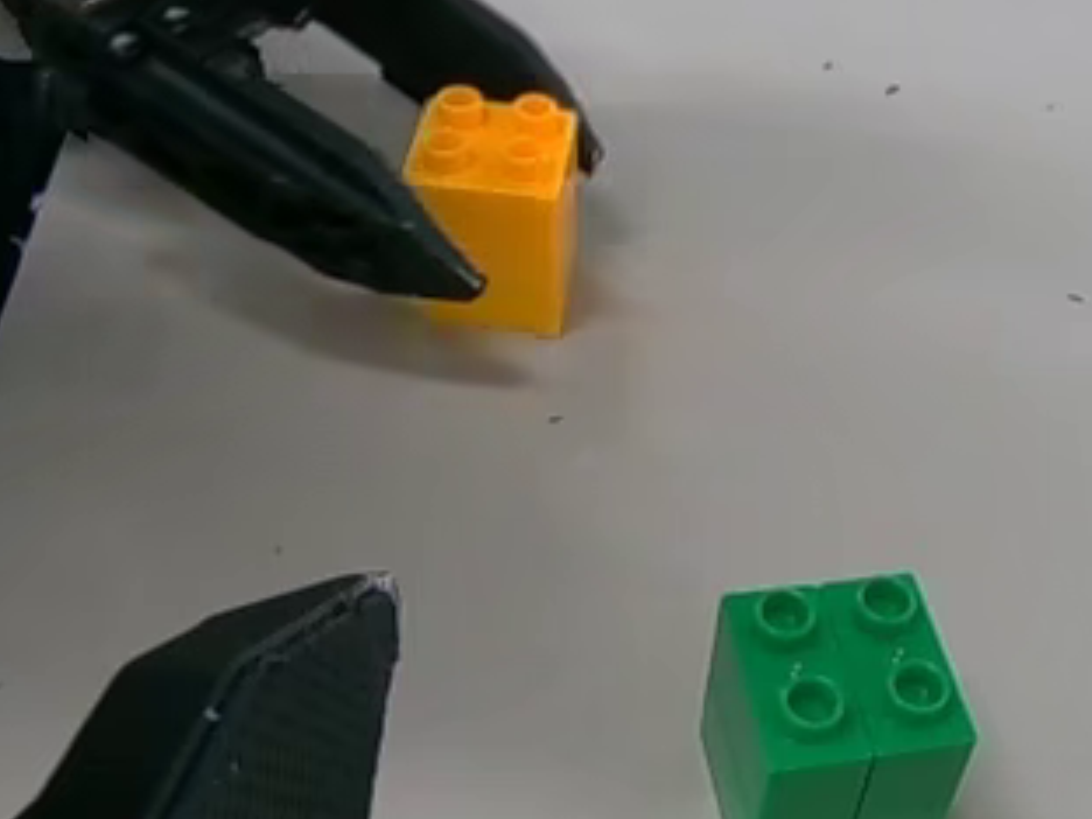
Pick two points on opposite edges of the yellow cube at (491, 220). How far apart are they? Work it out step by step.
Physical span: about 4.5 cm
Endpoints: (491, 103), (491, 327)
Apparent span = 327 - 103 = 224 px
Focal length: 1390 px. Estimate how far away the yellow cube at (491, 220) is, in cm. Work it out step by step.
Distance = focal length * physical span / apparent span = 1390 * 4.5 / 224 = 27.9 cm
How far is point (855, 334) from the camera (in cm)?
29.3
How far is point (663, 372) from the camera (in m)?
0.279
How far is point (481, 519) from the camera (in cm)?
24.7
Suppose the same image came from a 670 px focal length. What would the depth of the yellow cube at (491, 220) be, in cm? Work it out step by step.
Distance = focal length * physical span / apparent span = 670 * 4.5 / 224 = 13.5 cm
